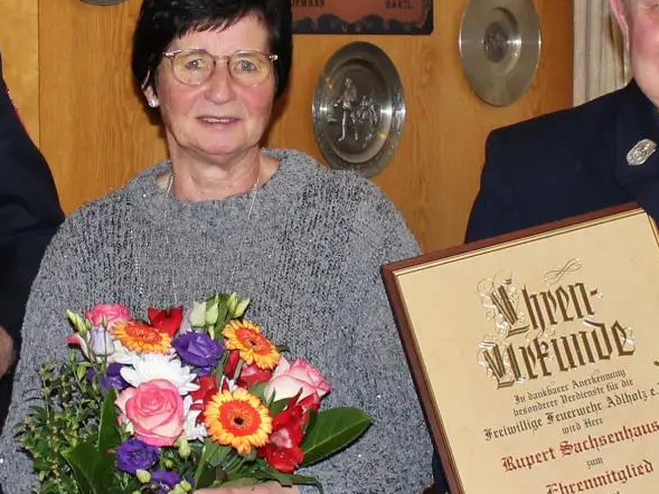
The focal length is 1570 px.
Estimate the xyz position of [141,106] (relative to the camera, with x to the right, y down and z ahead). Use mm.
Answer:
(-415, -310, 3439)

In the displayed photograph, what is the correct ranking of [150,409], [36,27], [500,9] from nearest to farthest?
[150,409], [36,27], [500,9]

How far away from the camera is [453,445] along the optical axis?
1.91 m

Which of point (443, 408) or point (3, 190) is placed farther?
point (3, 190)

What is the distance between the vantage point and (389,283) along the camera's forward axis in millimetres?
1940

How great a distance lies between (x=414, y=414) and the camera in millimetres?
2164

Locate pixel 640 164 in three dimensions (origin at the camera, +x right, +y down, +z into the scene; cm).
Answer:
(39, -10, 203)

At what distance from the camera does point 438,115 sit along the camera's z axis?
4087mm

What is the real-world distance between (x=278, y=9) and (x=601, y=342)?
0.70 meters

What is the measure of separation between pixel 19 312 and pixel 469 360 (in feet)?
2.61

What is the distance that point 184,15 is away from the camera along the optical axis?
2.22m

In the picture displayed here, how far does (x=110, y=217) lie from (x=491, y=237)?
1.86 feet

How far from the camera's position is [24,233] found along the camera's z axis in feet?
8.19

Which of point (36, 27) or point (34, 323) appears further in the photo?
point (36, 27)

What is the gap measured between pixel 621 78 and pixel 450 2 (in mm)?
476

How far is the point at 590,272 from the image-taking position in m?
1.93

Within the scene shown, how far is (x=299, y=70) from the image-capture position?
3779mm

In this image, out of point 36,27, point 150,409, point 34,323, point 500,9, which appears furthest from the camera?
point 500,9

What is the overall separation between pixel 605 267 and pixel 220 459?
1.71 feet

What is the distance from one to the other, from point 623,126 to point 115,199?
723 millimetres

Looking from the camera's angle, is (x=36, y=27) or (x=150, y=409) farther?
(x=36, y=27)

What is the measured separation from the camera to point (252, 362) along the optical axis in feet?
6.21

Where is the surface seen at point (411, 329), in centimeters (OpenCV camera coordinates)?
(10, 10, 193)
